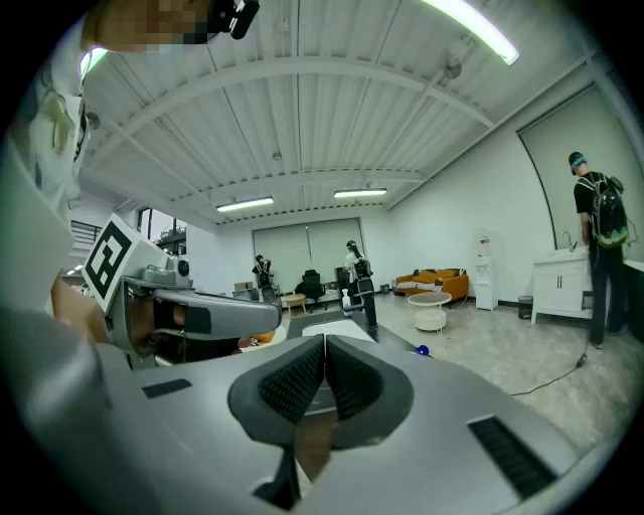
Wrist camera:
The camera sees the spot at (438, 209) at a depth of 304 cm.
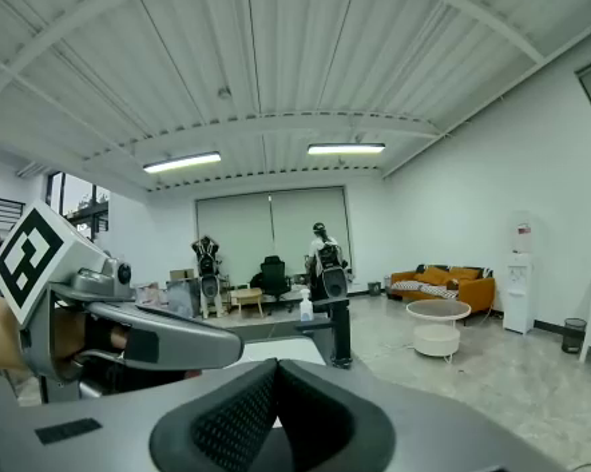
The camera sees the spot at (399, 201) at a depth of 457 cm.
